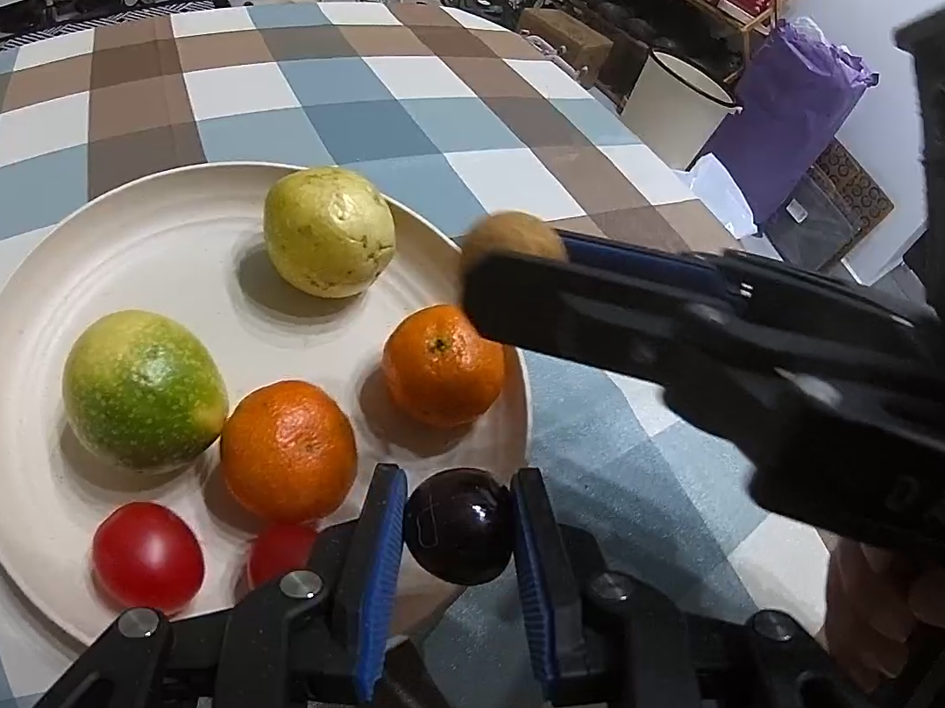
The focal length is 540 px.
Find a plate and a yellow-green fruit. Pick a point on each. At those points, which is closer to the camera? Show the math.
Plate: pixel (173, 243), depth ≈ 19.8 cm
Yellow-green fruit: pixel (329, 227), depth ≈ 17.7 cm
Comparison: 17.7 < 19.8
Answer: yellow-green fruit
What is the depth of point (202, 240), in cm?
20.5
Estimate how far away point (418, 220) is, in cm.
21.7
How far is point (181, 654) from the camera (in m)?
0.06
